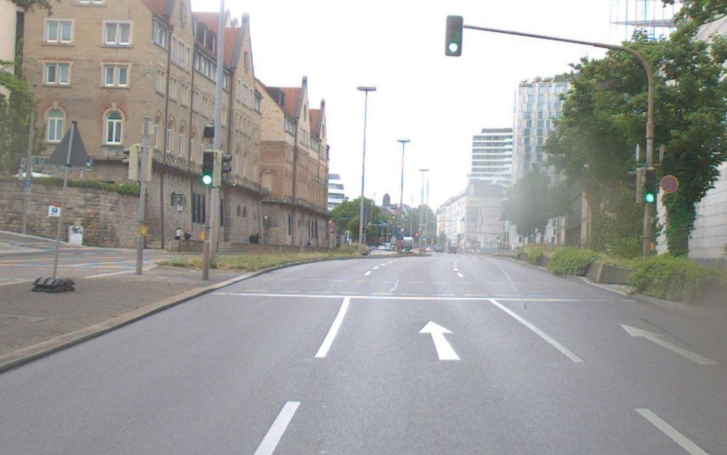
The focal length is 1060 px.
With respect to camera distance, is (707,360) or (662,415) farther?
(707,360)

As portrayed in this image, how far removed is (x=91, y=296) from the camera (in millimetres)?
18779

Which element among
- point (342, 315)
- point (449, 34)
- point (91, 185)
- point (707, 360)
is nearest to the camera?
point (707, 360)

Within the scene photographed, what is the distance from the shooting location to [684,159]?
33.2 metres

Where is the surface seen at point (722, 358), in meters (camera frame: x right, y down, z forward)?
(4.22, 1.47, 12.19)

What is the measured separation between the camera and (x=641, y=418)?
837 centimetres

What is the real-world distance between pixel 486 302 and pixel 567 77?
85.6 feet

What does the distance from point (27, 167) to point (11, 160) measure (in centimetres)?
655

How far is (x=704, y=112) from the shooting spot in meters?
32.4

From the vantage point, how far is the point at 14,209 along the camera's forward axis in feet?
214

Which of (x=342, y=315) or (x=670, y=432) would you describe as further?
(x=342, y=315)

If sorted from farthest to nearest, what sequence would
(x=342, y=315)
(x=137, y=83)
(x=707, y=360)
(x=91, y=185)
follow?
1. (x=137, y=83)
2. (x=91, y=185)
3. (x=342, y=315)
4. (x=707, y=360)

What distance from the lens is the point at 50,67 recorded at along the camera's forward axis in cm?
7925

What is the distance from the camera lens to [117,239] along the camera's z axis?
7123cm

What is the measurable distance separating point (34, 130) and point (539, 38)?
4524cm

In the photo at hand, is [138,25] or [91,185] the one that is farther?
[138,25]

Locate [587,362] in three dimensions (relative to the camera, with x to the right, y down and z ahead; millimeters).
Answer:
(2503, 1440, 11718)

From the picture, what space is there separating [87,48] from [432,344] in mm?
69873

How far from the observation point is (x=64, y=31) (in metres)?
79.2

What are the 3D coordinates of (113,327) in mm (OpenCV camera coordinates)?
(-3397, 1291, 14769)

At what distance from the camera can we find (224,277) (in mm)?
27804

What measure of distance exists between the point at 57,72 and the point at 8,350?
7073cm

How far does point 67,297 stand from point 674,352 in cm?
1052
